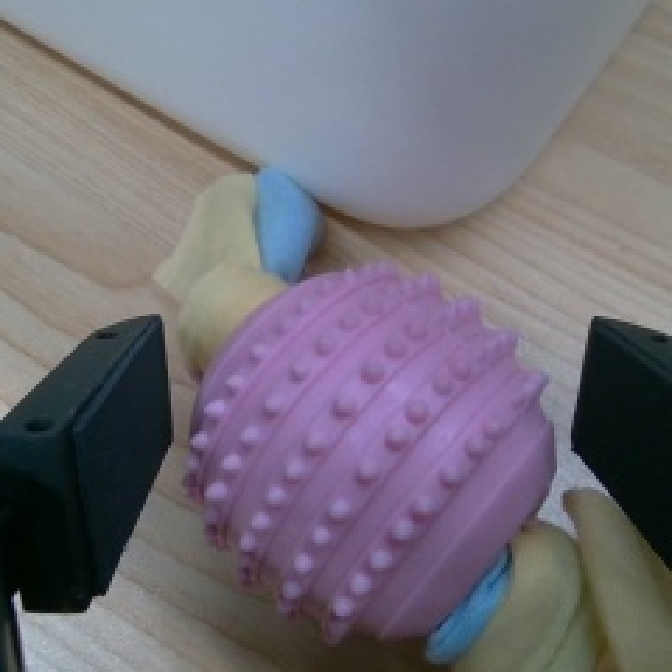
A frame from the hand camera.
estimated width of the pink ball toy @ (371,455)	4.1 centimeters
